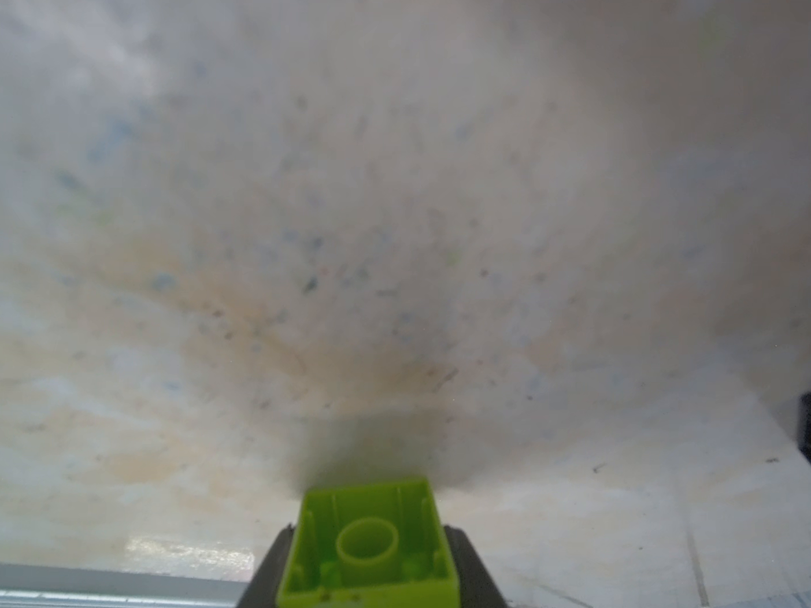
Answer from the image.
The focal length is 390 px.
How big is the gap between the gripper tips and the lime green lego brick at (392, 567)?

2.2 centimetres

